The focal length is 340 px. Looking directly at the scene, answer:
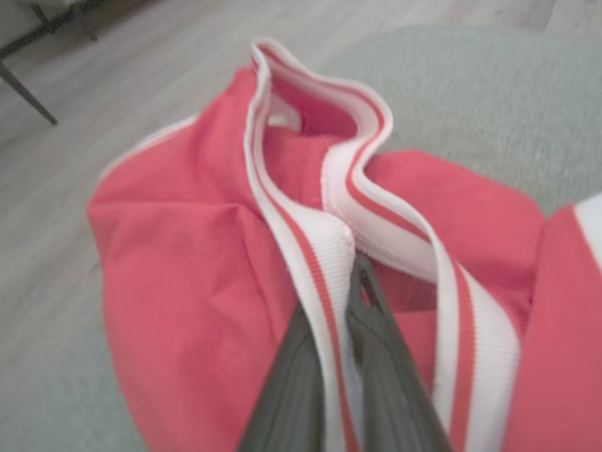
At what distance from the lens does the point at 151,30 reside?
1.443 metres

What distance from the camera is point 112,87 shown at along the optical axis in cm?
116.9

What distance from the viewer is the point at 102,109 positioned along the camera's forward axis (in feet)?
3.545

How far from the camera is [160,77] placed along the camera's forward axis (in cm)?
114.5

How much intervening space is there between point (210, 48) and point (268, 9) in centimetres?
31.8

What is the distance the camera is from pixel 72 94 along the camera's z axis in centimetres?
116.9

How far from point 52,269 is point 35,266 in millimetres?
47

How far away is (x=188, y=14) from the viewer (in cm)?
147.9

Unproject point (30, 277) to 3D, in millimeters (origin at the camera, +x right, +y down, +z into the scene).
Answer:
(-528, 101, 695)

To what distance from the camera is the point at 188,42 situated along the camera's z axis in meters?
1.290

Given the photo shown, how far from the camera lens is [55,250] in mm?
727

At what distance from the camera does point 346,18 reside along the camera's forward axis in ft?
3.840

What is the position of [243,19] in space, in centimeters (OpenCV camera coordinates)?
(-21.7, -79.2, 132.3)

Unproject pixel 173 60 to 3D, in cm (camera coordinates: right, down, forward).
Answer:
(-43.4, -57.0, 121.3)
